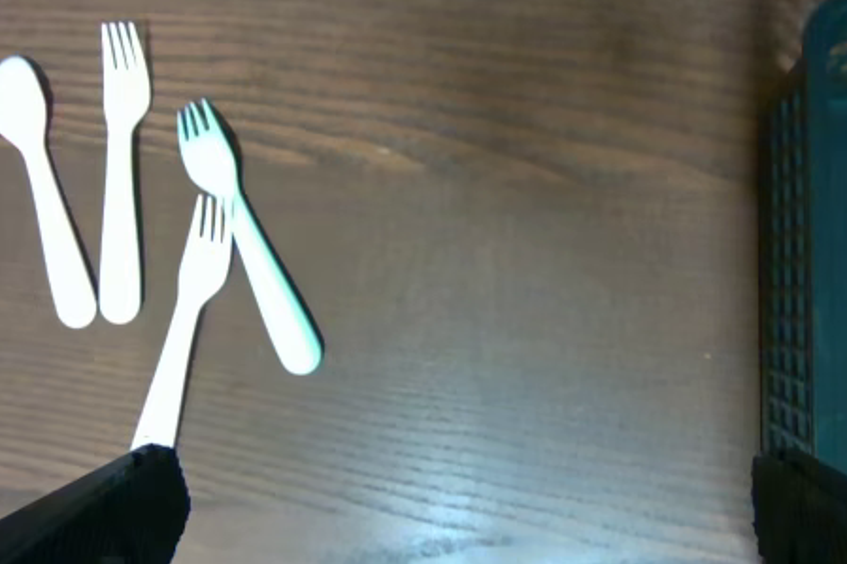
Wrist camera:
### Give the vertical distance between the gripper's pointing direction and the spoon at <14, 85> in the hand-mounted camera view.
Up: 0.4 inches.

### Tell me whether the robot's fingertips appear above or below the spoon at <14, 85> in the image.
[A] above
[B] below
B

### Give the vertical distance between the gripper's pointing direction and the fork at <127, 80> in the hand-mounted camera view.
Up: 0.6 inches.

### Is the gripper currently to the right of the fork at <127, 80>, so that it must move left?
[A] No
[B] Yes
B

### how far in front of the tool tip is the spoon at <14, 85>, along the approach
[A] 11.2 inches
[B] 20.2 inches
A

